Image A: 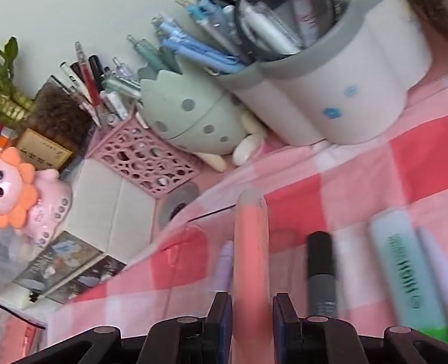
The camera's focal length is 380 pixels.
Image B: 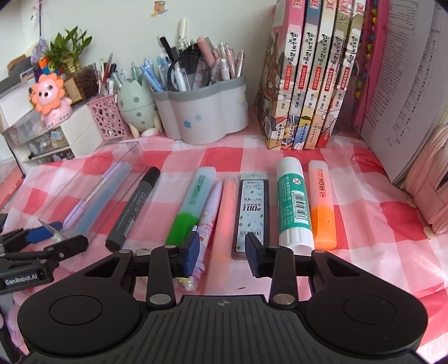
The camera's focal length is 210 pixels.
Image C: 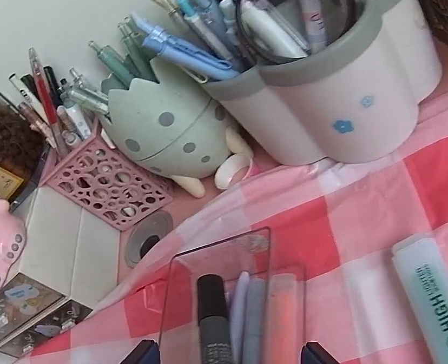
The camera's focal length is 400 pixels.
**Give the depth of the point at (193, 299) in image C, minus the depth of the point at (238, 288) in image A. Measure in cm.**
13.1 centimetres

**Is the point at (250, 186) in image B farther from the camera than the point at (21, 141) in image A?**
no

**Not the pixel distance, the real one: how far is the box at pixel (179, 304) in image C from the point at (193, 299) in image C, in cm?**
1.3 centimetres

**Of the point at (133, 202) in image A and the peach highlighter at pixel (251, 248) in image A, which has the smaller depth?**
the peach highlighter at pixel (251, 248) in image A

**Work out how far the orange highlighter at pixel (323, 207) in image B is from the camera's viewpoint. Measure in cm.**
18.4 centimetres

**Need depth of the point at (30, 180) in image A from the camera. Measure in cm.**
30.7 centimetres

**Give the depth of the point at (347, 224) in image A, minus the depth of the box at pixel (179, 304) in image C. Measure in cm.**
-4.6 centimetres

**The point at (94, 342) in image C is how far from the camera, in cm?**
28.4 centimetres

